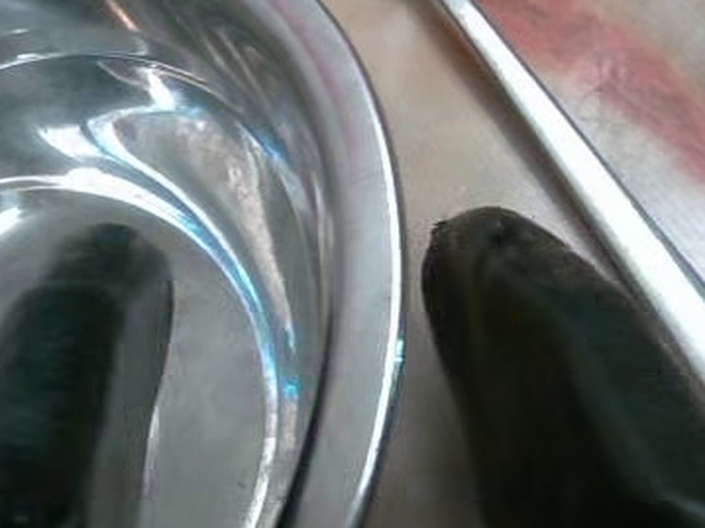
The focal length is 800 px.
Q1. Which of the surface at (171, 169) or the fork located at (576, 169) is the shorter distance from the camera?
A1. fork located at (576, 169)

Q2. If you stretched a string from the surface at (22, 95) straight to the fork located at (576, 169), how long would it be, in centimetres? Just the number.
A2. 9.9

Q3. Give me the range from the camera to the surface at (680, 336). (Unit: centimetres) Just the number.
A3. 9.8

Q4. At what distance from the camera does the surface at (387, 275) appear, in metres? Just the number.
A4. 0.080

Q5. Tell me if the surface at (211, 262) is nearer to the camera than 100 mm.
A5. nope

